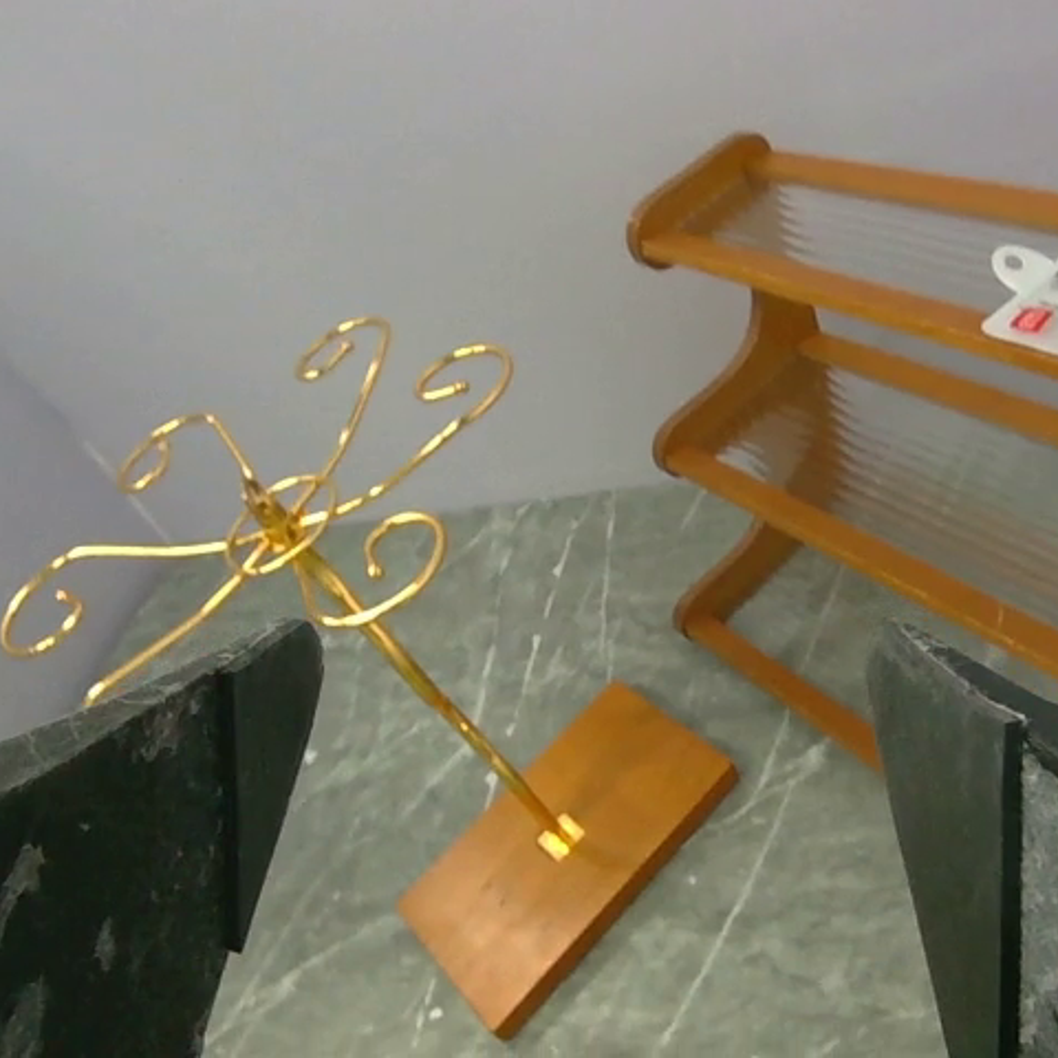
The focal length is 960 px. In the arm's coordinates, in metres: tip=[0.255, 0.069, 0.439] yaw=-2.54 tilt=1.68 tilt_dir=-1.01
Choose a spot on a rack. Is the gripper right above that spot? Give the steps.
Rack: pixel (283, 519)
Where the gripper would land: (792, 981)
Offset right in the picture ≈ -0.193 m
Offset up in the picture ≈ 0.209 m
Picture right, in the arm's axes = (cos(yaw), sin(yaw)) = (cos(-2.54), sin(-2.54)) = (-0.824, -0.566)
Picture up, in the arm's axes = (-sin(yaw), cos(yaw)) = (0.566, -0.824)
Move = offset right · picture right + offset up · picture up = -0.193 · (-0.824, -0.566) + 0.209 · (0.566, -0.824) = (0.277, -0.063) m
New position = tip + move = (0.255, 0.069) + (0.277, -0.063) = (0.532, 0.006) m
Distance to move = √(0.277² + (-0.063)²) = 0.284 m
Lined up (within 0.02 m)? 0.284 ≥ 0.02, so no
